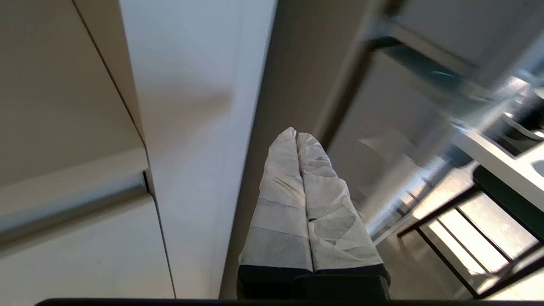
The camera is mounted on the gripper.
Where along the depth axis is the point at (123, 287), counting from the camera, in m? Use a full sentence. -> The point at (123, 287) lies at roughly 0.270 m from the camera.
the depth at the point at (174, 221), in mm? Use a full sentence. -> The depth of the point at (174, 221) is 264 mm.
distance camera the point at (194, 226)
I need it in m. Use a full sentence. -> From the viewpoint of this photo, the point at (194, 226) is 0.299 m away.
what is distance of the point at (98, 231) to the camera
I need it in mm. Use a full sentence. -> In this image, the depth of the point at (98, 231) is roughly 198 mm.
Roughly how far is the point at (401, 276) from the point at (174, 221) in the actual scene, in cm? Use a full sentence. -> The vector from the point at (401, 276) to the point at (174, 221) has a length of 140.0 cm.
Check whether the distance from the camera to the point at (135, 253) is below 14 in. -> Yes.
